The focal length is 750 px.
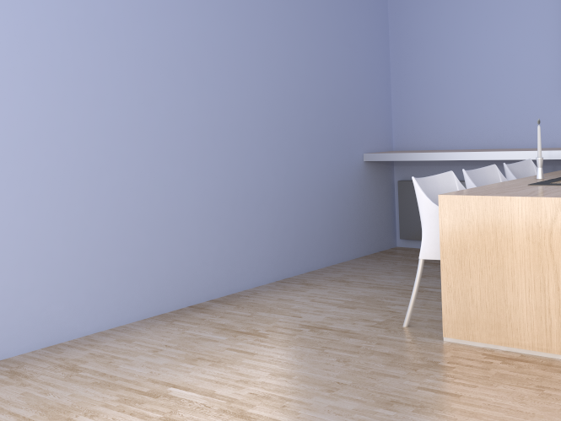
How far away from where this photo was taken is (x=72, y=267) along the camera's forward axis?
4.05m

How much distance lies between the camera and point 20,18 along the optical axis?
148 inches

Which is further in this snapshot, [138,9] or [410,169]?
[410,169]

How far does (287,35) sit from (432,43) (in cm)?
143

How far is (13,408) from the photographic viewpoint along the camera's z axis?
308 centimetres

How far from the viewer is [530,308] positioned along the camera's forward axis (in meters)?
3.35

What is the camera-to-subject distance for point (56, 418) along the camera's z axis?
2.95 m

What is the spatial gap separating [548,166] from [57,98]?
3.59 meters

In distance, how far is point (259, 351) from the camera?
3.67m

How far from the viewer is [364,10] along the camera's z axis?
604 centimetres

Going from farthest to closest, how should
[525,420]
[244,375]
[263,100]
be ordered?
[263,100] → [244,375] → [525,420]

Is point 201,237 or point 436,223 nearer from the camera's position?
point 436,223

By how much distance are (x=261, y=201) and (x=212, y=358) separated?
1.75 meters

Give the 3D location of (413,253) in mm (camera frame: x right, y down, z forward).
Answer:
(1100, 354, 6146)

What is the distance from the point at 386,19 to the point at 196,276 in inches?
116

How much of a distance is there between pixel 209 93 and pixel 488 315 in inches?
89.7

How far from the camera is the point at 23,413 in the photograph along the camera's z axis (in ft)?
9.92

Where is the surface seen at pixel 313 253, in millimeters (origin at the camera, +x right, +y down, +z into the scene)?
(249, 321, 5630)

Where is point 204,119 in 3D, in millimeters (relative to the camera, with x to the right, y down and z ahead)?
(-478, -577, 4734)

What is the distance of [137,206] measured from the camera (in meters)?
4.36

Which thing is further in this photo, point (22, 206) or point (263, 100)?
point (263, 100)

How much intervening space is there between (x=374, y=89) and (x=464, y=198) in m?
2.86

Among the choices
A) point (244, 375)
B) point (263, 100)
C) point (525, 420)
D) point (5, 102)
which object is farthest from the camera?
point (263, 100)
